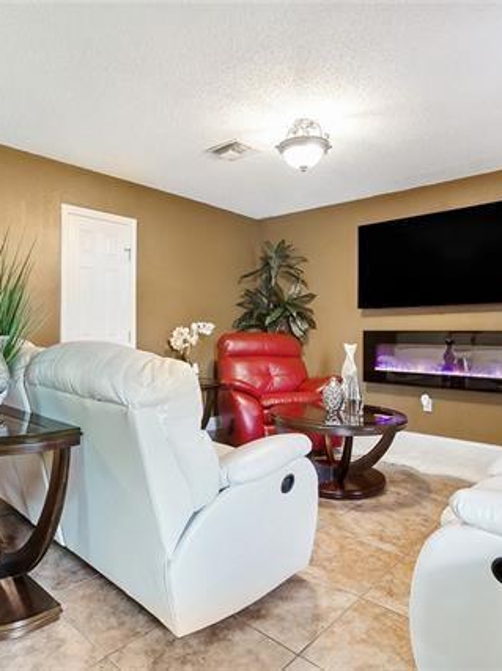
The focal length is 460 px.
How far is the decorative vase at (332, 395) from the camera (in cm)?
296.1
